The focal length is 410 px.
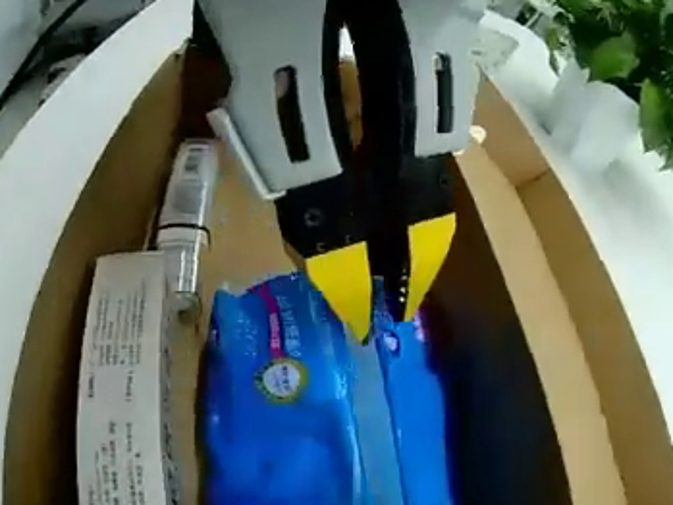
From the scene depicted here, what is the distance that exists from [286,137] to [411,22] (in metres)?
0.049

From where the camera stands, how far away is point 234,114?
100 mm

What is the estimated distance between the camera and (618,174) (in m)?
0.544

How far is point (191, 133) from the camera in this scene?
10.32 inches

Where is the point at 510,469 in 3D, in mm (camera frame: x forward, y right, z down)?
(114, 57, 73)

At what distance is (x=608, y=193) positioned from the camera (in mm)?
471

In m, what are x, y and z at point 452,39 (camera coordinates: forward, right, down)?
(0.110, 0.032, -0.067)

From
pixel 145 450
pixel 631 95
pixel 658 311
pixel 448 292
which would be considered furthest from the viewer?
pixel 631 95

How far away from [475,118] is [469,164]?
0.317ft

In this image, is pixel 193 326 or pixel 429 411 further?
pixel 193 326

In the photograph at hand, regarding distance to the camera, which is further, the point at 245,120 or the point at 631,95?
the point at 631,95

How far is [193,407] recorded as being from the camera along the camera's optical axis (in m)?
0.166

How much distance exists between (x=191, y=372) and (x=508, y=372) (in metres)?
0.138

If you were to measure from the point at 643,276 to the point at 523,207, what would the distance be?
0.193m

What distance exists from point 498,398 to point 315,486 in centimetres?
7.2

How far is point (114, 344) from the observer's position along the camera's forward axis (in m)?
0.114

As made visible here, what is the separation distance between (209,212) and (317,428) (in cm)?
13.0

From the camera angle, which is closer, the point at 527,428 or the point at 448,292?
the point at 527,428

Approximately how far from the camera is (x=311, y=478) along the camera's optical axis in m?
0.116

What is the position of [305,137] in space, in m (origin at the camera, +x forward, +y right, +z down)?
(0.109, -0.009, -0.032)

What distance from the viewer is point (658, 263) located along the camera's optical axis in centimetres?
39.9

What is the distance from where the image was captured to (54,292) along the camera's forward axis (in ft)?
0.337

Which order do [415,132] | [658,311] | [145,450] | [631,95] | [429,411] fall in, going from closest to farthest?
[145,450] → [415,132] → [429,411] → [658,311] → [631,95]
